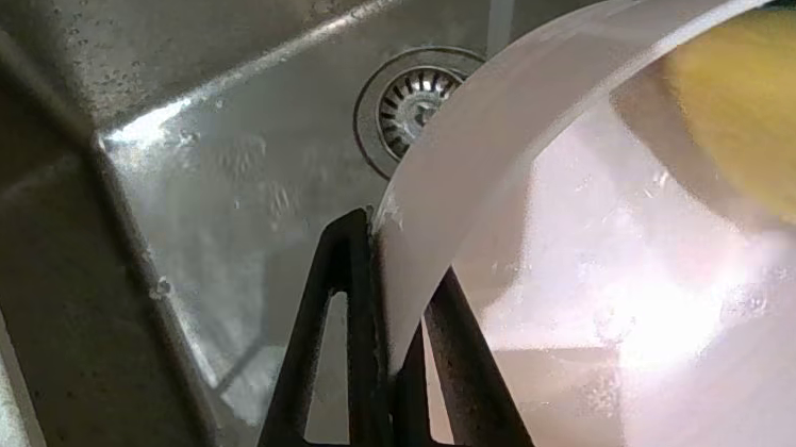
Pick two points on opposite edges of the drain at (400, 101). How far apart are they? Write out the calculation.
True span ≈ 10.2 cm
Edge pixels: (362, 149), (443, 48)
Span in the image = √((443 − 362)² + (149 − 48)²) = 129 px
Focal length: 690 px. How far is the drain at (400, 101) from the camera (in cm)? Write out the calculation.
Distance from the camera = focal length × true span / span in the image = 690 × 10.2 / 129 = 54.6 cm
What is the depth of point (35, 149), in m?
0.416
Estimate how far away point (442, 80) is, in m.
0.520
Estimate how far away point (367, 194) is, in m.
0.502
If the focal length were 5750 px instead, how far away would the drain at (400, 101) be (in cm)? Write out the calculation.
Distance from the camera = focal length × true span / span in the image = 5750 × 10.2 / 129 = 454.7 cm
